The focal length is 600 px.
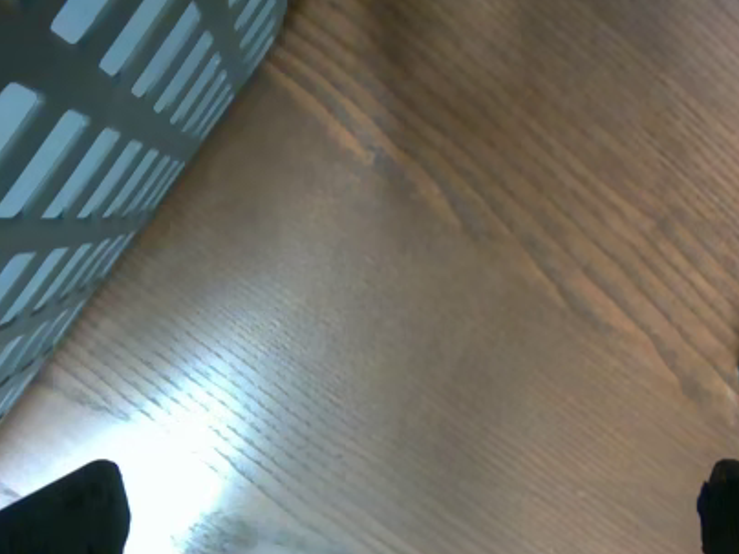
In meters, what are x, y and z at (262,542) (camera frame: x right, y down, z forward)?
(-0.057, 0.144, 0.322)

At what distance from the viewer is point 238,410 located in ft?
1.04

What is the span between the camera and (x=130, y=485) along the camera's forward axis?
1.037ft

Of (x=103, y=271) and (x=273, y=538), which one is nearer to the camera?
(x=103, y=271)

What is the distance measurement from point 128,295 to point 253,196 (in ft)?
0.27

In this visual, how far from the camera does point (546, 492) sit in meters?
0.33

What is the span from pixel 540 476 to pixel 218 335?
0.20 metres

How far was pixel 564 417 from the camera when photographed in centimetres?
33.1

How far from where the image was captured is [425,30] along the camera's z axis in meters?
0.32

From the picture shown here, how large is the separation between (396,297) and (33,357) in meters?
0.17

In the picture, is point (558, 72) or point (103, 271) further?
point (558, 72)

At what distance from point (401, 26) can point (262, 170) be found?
0.11 m

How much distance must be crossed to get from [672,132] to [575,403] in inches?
6.47

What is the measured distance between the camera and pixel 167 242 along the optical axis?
31.2 cm

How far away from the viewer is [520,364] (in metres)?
0.33

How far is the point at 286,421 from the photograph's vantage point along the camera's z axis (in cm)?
32.0

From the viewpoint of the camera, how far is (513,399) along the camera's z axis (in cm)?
32.8

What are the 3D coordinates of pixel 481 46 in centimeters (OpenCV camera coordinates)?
(6.1, -12.4, 31.8)

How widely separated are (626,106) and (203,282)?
0.821 ft

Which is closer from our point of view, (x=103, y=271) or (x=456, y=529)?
(x=103, y=271)

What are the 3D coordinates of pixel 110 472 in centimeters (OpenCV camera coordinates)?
(-4.1, 3.1, 9.6)
